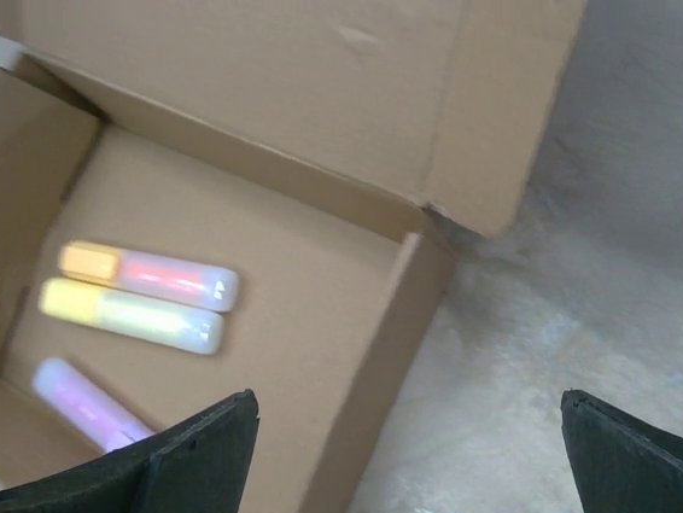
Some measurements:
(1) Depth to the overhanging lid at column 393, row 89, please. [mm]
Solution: Roughly 188mm from the viewpoint.
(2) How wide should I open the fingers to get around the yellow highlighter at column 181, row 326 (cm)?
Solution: I'd say 2.3cm.
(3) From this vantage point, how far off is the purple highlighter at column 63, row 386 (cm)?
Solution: It's 29.9cm away.
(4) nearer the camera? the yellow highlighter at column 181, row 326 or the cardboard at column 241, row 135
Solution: I'd say the cardboard.
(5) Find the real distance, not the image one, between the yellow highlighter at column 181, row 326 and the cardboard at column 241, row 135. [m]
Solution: It's about 0.110m.
